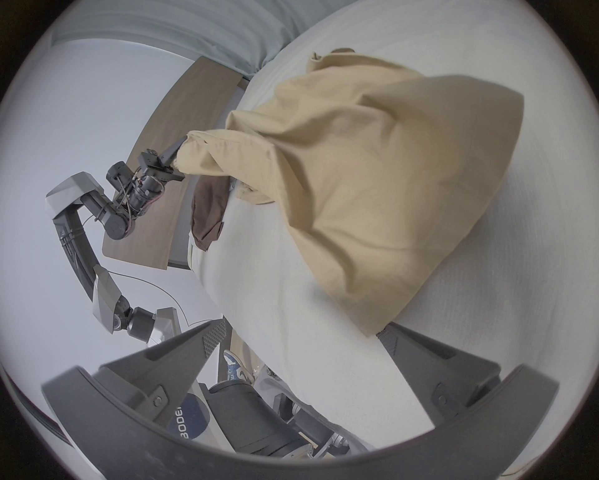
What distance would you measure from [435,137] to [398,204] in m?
0.06

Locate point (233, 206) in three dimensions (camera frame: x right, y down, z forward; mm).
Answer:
(-167, -87, 387)

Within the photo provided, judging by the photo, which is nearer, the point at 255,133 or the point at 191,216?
the point at 255,133

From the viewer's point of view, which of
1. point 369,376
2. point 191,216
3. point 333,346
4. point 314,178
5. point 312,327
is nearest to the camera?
point 369,376

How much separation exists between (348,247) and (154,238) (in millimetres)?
985

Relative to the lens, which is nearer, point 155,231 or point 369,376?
point 369,376

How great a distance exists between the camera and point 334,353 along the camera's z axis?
0.415ft

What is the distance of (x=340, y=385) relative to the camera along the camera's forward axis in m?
0.11

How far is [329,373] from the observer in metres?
0.12

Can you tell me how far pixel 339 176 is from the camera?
153mm

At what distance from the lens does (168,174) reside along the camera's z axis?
269 millimetres

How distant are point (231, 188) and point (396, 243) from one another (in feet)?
1.43

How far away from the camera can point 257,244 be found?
10.22 inches

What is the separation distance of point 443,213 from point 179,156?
1.291ft

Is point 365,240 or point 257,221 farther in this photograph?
point 257,221

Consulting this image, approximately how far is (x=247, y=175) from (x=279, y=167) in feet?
0.28

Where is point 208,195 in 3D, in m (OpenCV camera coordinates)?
(-0.281, -0.140, 0.453)

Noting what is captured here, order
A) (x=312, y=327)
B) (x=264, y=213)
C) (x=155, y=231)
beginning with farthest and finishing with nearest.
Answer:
1. (x=155, y=231)
2. (x=264, y=213)
3. (x=312, y=327)

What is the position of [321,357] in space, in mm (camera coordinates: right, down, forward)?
(21, 112, 134)

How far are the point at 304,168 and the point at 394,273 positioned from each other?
0.15 m

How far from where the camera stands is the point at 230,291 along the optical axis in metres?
0.30

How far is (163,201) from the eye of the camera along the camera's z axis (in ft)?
2.31

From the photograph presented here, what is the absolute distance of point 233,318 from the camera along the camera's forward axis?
282 millimetres
